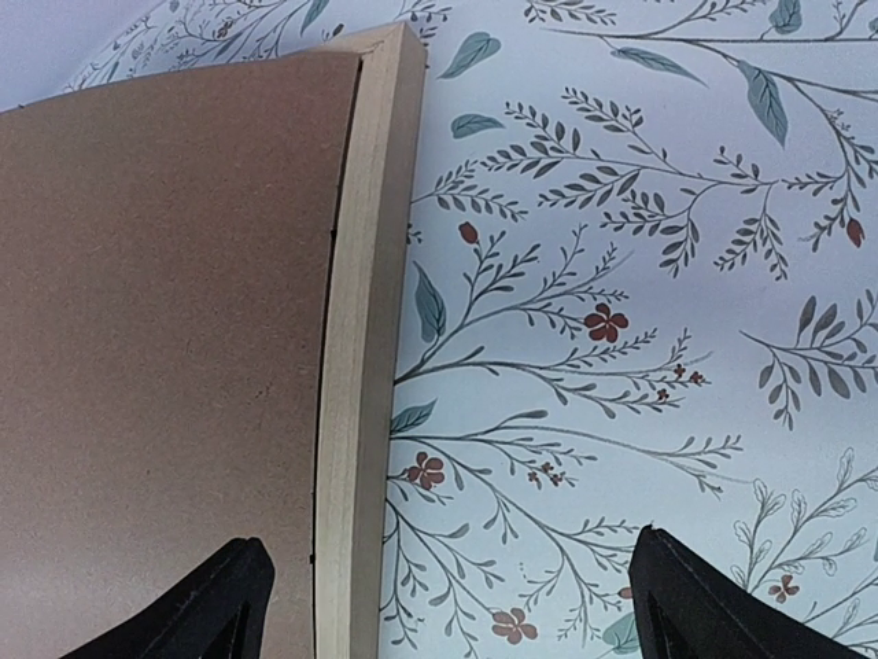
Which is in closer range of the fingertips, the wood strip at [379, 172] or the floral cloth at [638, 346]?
It would be the floral cloth.
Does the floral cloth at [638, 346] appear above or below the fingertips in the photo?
The floral cloth at [638, 346] appears above the fingertips in the photo.
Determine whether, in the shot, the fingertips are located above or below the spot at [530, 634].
In the shot, the fingertips are above the spot at [530, 634].
